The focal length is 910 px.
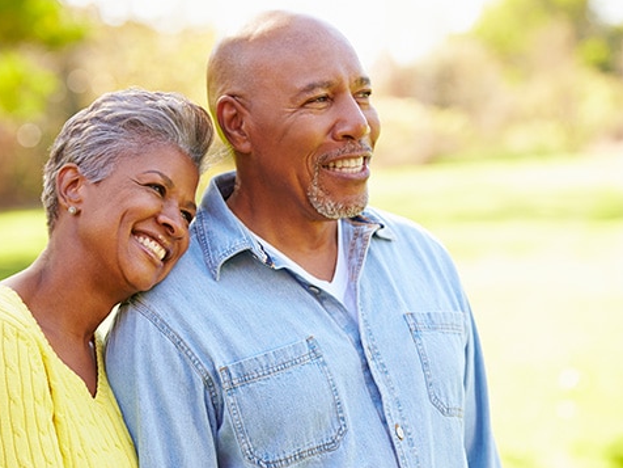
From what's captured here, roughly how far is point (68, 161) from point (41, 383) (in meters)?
0.55

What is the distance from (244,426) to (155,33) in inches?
566

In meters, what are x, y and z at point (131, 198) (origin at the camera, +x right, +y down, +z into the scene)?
(-0.42, -0.08, 2.09)

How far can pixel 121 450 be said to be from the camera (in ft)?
6.74

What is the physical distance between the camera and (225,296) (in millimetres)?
2282

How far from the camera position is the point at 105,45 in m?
17.1

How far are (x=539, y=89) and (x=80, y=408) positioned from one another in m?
41.1

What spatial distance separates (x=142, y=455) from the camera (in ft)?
6.79

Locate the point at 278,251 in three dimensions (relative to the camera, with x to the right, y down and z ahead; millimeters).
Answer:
(-92, 47, 2492)

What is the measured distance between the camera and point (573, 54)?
148 feet

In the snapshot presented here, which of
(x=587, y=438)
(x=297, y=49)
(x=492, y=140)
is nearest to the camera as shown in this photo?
(x=297, y=49)

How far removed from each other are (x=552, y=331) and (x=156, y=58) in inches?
341

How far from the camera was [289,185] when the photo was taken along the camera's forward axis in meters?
2.51

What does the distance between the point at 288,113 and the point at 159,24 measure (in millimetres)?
14141

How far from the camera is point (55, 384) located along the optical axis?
1.95 meters

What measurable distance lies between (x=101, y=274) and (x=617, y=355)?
6665mm

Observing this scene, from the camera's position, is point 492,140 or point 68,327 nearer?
point 68,327

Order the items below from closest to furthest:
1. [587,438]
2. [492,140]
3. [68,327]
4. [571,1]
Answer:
[68,327], [587,438], [492,140], [571,1]

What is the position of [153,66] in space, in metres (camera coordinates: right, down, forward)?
(-2.59, -2.75, 14.81)

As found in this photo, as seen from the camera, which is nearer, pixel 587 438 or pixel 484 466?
pixel 484 466

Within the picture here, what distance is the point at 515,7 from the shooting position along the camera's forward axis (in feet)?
224

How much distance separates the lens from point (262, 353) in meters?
2.22

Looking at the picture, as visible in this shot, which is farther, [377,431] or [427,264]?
[427,264]
